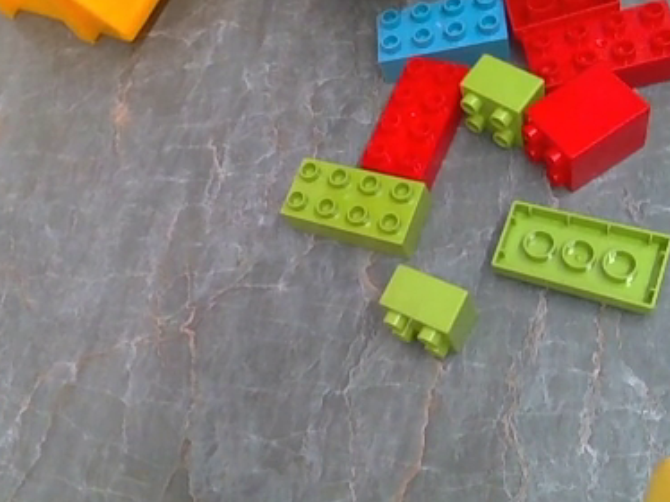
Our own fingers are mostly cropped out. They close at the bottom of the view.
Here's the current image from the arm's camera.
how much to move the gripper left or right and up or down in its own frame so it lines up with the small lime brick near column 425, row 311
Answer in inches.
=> 2.1 inches right, then 3.2 inches down
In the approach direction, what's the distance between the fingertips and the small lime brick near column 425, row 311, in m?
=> 0.171 metres
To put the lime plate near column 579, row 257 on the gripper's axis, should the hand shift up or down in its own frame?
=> Down
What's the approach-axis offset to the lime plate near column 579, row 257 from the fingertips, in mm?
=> 190 millimetres
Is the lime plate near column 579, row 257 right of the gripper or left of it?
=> Right
